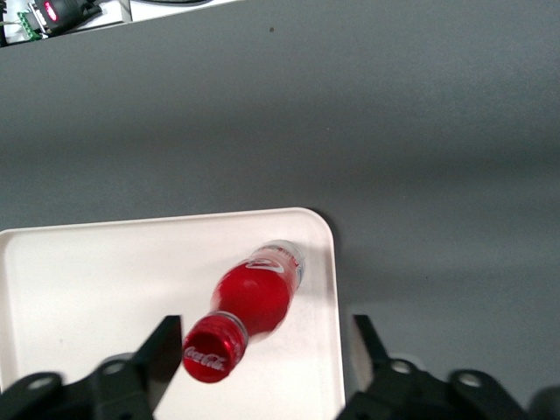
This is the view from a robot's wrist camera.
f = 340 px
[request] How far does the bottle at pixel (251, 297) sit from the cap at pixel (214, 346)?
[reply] 48 millimetres
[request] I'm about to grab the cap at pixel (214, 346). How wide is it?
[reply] 32 millimetres
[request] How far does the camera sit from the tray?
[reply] 359 millimetres
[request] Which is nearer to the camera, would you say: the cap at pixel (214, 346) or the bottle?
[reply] the cap
